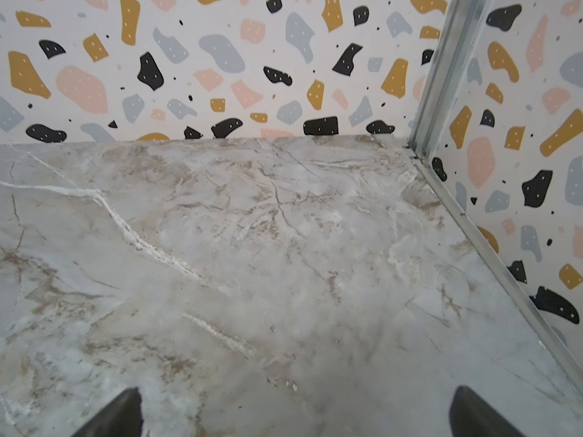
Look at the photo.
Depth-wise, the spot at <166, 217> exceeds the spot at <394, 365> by 10.5 cm.
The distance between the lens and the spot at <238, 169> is 41.2 cm.
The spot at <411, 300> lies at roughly 28.1 cm from the camera.
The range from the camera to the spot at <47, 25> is 37.9 cm.
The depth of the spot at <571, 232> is 30.8 cm.
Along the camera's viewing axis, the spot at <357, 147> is 46.9 cm out.
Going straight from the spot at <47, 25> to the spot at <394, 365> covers 50.5 cm.
